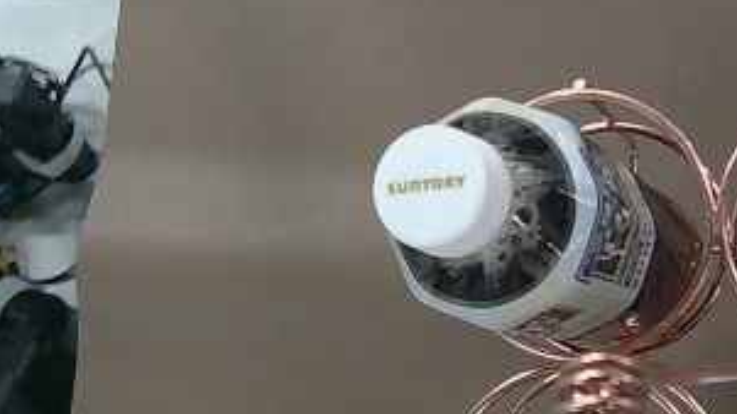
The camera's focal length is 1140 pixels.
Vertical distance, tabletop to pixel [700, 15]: 0.0 centimetres
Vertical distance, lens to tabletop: 55.6 centimetres
